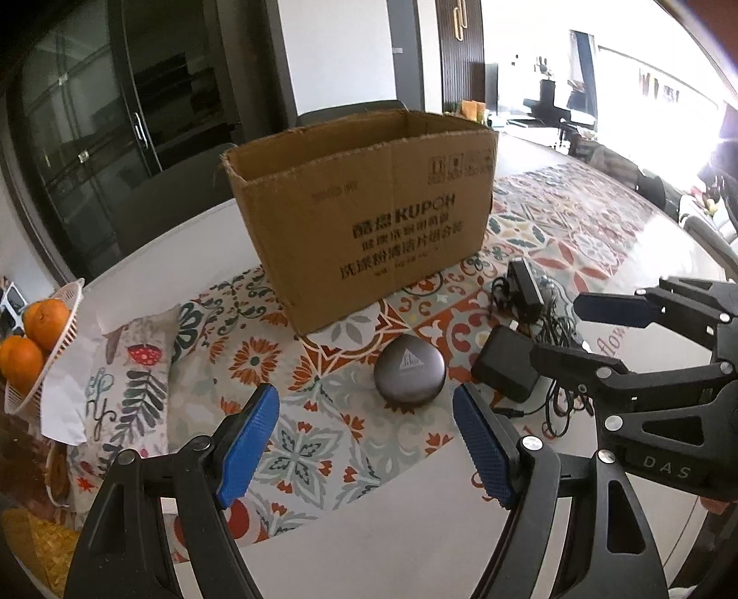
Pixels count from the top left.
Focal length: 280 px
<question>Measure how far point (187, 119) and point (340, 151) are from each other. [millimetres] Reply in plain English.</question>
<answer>Close to 3367 mm.</answer>
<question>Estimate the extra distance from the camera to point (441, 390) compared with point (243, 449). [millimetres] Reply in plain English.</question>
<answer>About 134 mm.</answer>
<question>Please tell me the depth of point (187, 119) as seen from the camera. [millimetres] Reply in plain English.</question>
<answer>Looks like 2147 mm.</answer>
